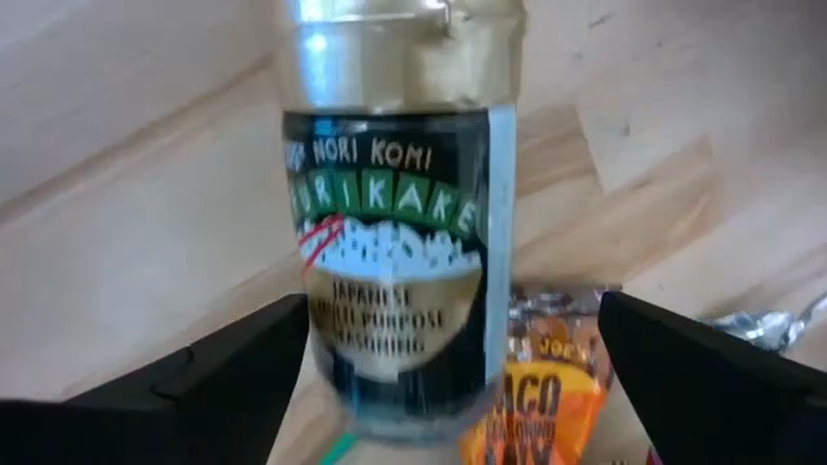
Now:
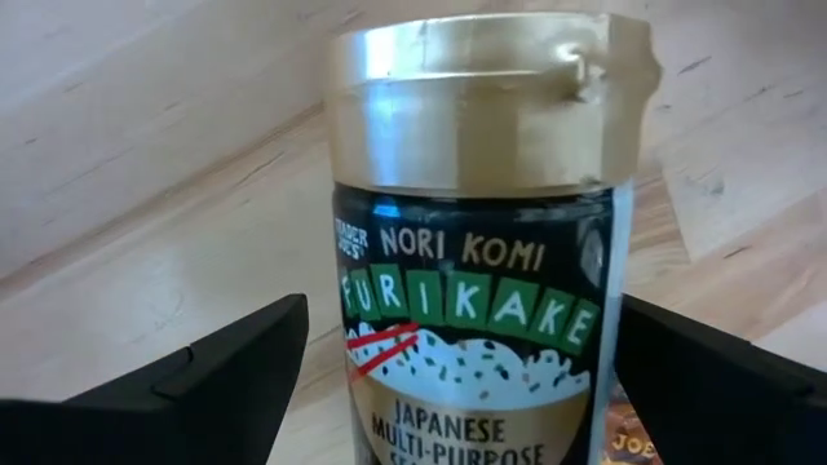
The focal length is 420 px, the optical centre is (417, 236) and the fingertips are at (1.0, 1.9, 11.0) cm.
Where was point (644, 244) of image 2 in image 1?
[563, 177]
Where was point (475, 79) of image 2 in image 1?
[373, 21]
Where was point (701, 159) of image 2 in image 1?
[610, 104]
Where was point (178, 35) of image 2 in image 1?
out of view
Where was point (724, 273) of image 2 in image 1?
[633, 202]
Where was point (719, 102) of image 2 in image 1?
[621, 54]
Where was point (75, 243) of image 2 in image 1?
[67, 175]
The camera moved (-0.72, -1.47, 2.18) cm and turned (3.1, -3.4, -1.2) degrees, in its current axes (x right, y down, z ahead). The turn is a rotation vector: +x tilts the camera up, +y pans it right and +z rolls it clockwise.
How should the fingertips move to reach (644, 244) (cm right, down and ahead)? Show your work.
In image 1: (563, 177)
Lens distortion: small
Without the rotation = (563, 177) rotated by (-3.1, 3.4, 1.2) degrees = (592, 202)
Shift in x = 592 - 644 = -52 px
Pixels from centre = 592 - 417 = 175 px
Depth = (focal length × move right - pixels from centre × move ahead) / shift = (420 × (-0.72) - 175 × 2.18) / (-52) = (-302.4 - 381.5) / (-52) = -683.9 / (-52) = 13.2 cm
Right of the camera = (x - centre x) × depth / focal length = (644 - 417) × 13.2 / 420 = 7.1 cm
Down from the camera = (y - centre y) × depth / focal length = (244 - 236) × 13.2 / 420 = 0.3 cm
Offset = (right, down, depth) - fingertips = (7.1, 0.3, 13.2) - (1.0, 1.9, 11.0) = (6.1, -1.6, 2.2) cm
Would the fingertips close on that exact spot? no
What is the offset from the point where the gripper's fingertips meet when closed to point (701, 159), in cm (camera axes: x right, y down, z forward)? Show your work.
In image 1: (610, 104)
Lens distortion: small
Without the rotation = (610, 104) rotated by (-3.1, 3.4, 1.2) degrees = (640, 129)
Shift in x = 640 - 701 = -61 px
Pixels from centre = 640 - 417 = 223 px
Depth = (focal length × move right - pixels from centre × move ahead) / shift = (420 × (-0.72) - 223 × 2.18) / (-61) = (-302.4 - 486.14) / (-61) = -788.54 / (-61) = 12.9 cm
Right of the camera = (x - centre x) × depth / focal length = (701 - 417) × 12.9 / 420 = 8.7 cm
Down from the camera = (y - centre y) × depth / focal length = (159 - 236) × 12.9 / 420 = -2.4 cm
Offset = (right, down, depth) - fingertips = (8.7, -2.4, 12.9) - (1.0, 1.9, 11.0) = (7.7, -4.3, 1.9) cm
Would the fingertips close on that exact spot? no
